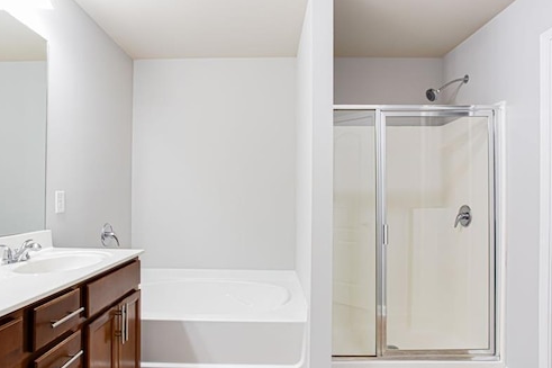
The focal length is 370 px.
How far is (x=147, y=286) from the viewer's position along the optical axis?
296 cm

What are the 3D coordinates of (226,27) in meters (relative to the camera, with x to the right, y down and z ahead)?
(-0.36, -1.13, 2.72)

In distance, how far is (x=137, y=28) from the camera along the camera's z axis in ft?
8.96

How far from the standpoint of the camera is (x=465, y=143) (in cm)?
253

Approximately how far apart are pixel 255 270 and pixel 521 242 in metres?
2.00

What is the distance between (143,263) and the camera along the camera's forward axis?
129 inches

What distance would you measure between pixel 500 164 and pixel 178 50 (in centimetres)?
260

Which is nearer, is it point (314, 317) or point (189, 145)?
point (314, 317)

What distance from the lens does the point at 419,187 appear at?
255cm

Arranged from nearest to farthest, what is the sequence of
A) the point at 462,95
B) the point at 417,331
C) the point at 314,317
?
the point at 314,317 → the point at 417,331 → the point at 462,95

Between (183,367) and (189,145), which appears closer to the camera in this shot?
(183,367)

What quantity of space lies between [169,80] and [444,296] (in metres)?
2.86

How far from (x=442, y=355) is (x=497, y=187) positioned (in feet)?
3.81

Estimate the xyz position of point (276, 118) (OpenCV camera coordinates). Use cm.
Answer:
(0, -58, 330)

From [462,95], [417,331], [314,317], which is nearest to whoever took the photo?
[314,317]

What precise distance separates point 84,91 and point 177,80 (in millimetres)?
1017

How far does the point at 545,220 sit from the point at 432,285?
0.84 meters

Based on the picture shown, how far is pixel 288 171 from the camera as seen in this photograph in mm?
3274

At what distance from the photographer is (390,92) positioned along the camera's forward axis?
3405 mm

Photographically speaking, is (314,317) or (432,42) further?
(432,42)

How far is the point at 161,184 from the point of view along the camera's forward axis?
3299 millimetres

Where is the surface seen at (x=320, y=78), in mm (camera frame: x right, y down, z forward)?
(256, -599, 2122)

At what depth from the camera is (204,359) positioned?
2.13 metres
